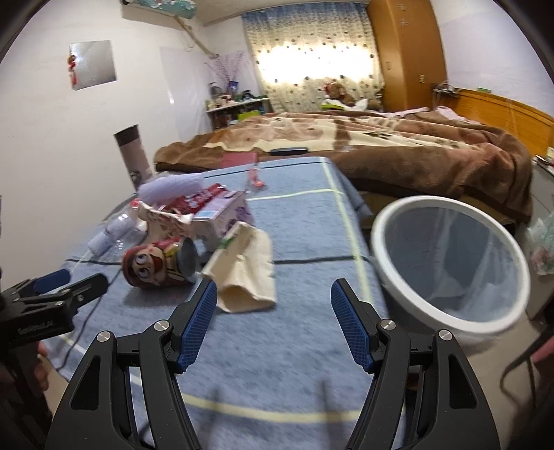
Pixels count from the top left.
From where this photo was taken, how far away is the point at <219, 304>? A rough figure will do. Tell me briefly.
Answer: The depth of the point at <219, 304> is 181 millimeters.
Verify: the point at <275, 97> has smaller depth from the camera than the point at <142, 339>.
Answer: No
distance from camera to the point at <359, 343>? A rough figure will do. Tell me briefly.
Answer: The depth at the point at <359, 343> is 72 millimeters.
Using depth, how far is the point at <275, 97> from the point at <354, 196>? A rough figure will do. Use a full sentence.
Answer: The actual distance between the point at <275, 97> and the point at <354, 196> is close to 2273 millimeters.
